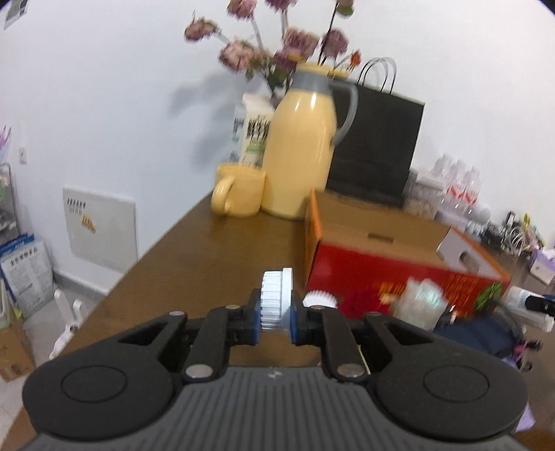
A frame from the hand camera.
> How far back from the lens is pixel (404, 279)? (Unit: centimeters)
27.9
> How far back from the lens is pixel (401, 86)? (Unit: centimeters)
60.2
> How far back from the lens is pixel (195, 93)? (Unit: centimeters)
67.0
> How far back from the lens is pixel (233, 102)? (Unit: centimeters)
67.4
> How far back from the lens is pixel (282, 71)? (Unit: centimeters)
51.7
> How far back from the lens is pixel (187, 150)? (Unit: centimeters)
74.0
